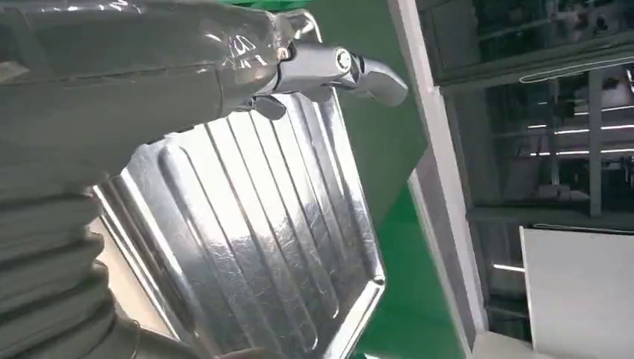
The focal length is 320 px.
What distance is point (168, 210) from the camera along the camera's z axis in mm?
200

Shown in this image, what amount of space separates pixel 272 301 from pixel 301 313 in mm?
38

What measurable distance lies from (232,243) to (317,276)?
0.336 feet

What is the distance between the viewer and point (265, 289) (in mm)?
254

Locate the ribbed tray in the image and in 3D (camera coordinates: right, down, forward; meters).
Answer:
(247, 246), at (-0.057, 0.050, 0.245)

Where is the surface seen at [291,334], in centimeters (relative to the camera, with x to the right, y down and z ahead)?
(-2.6, 13.0, 27.0)

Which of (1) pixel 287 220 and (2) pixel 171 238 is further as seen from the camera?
(1) pixel 287 220

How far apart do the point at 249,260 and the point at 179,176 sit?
0.08m

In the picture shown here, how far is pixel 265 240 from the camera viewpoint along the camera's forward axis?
0.849 ft

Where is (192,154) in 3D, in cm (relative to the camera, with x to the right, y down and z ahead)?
(-8.8, -1.8, 21.7)

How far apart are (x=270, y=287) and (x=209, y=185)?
97mm

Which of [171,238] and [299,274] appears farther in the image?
[299,274]

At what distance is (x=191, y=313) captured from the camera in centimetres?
20.5

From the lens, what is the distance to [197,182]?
0.22 meters

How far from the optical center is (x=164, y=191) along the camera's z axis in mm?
199

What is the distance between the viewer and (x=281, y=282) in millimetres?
268

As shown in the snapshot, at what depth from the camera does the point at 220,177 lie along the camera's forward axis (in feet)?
0.76
